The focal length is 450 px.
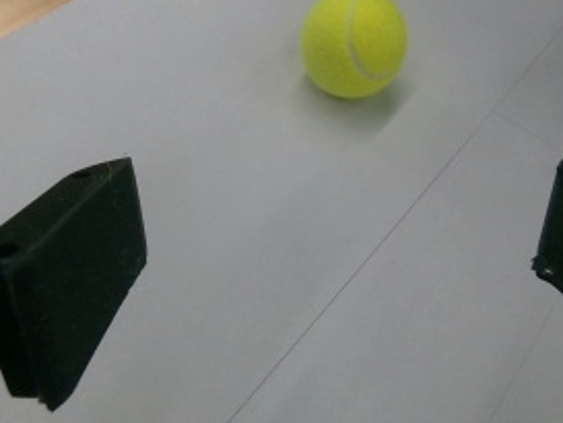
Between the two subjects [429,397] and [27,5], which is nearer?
[429,397]

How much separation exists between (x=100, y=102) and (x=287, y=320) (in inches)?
7.46

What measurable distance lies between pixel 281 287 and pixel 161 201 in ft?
0.283

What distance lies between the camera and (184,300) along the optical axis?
23.0 cm

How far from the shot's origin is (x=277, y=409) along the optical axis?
203 mm

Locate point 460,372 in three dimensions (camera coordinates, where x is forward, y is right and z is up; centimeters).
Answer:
(21.0, 8.7, -7.8)

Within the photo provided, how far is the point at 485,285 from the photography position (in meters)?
0.233

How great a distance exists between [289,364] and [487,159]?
0.177m

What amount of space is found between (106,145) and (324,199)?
138mm

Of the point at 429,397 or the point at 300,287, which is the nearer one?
the point at 429,397

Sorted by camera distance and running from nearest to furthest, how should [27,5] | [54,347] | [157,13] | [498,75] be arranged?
[54,347] → [498,75] → [157,13] → [27,5]

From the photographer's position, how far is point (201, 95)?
0.303 m

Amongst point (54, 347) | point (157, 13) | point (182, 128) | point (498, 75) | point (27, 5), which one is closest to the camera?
point (54, 347)

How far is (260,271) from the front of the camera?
0.238m

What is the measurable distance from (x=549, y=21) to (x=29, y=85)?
1.282 ft

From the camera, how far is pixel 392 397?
0.205 metres

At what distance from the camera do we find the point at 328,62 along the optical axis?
26.3 cm

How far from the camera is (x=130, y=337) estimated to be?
22.1 centimetres

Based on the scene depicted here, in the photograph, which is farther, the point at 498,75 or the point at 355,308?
the point at 498,75

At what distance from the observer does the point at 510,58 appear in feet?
1.065

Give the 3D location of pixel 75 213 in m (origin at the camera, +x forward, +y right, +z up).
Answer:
(0.075, -0.033, 0.000)

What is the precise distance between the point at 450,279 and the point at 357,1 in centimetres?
16.4

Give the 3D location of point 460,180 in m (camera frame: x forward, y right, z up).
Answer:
(0.268, 0.110, 0.019)
